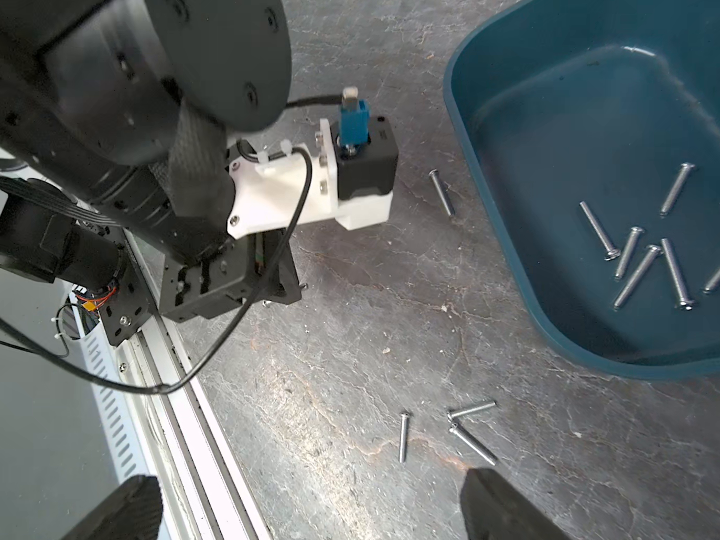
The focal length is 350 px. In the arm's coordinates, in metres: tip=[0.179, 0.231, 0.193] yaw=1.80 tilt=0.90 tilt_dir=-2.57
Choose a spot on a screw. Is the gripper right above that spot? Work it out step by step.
Screw: pixel (711, 288)
Where the gripper would land: (414, 467)
Error right in the picture: about 0.186 m
Error up in the picture: about 0.096 m
Picture right, in the arm's axes = (cos(yaw), sin(yaw)) = (cos(1.80), sin(1.80)) = (-0.227, 0.974)
Picture up, in the arm's axes = (-sin(yaw), cos(yaw)) = (-0.974, -0.227)
Move = error right * picture right + error up * picture up = 0.186 * (-0.227, 0.974) + 0.096 * (-0.974, -0.227) = (-0.136, 0.159) m
Goal = tip + move = (0.179, 0.231) + (-0.136, 0.159) = (0.043, 0.390) m
Length of the move = sqrt((-0.136)^2 + 0.159^2) = 0.209 m
Lined up (within 0.02 m)? 0.209 >= 0.02, so no
